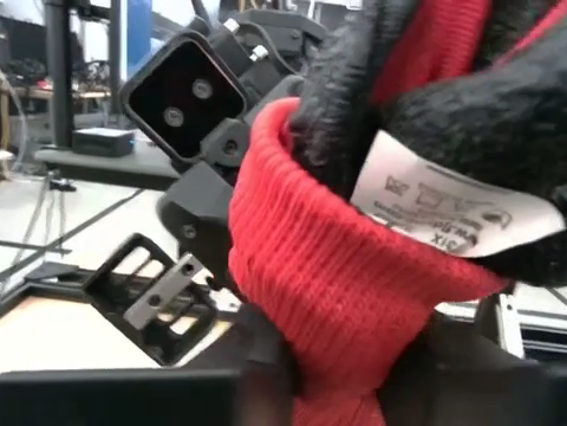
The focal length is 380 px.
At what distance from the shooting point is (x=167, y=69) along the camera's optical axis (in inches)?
7.09

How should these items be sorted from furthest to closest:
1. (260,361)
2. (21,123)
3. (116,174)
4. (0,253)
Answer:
(21,123), (0,253), (116,174), (260,361)

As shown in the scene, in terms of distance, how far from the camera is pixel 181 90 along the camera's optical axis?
0.184 m

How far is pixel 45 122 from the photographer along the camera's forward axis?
428.4 centimetres

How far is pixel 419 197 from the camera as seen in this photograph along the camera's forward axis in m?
0.066

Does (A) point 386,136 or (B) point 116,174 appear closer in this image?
(A) point 386,136

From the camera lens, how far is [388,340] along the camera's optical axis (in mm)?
69

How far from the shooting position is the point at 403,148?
0.065 metres

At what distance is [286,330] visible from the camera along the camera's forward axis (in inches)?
2.80

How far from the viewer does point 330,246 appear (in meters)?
0.067

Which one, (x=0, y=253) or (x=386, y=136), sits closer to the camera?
(x=386, y=136)

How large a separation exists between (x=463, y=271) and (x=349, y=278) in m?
0.020

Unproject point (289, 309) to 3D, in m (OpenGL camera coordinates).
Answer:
(0.001, -0.018, -0.072)

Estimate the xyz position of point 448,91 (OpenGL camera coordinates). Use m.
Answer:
(0.027, 0.020, -0.063)

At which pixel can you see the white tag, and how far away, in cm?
(440, 202), 6.6 cm

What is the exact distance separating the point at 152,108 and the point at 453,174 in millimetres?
156

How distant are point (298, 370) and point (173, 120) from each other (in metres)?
0.147

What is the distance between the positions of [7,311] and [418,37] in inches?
25.94
